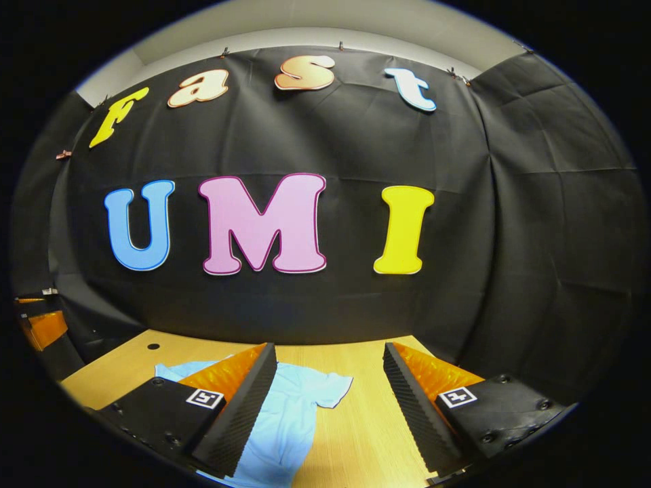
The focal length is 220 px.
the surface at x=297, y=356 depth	0.629m
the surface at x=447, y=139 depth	0.636m
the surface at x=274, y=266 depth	0.604m
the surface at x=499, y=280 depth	0.582m
